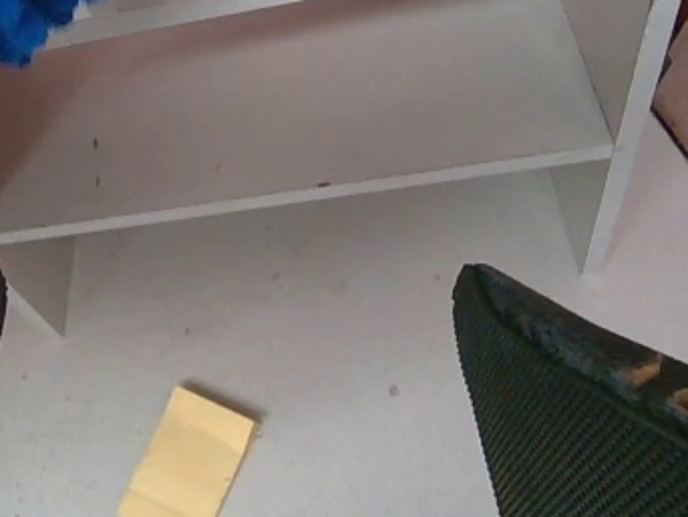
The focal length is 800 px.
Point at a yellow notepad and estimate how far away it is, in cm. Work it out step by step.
Location: (188, 467)
Edge pixels: (147, 454), (226, 490)
Size in pixels = √((226 − 147)² + (490 − 454)²) = 87 px
True size ≈ 4.8 cm
Depth = focal length × true size / size in pixels = 800 × 4.8 / 87 = 44.1 cm
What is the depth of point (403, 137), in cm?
37.4
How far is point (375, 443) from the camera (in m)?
0.419
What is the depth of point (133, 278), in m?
0.512
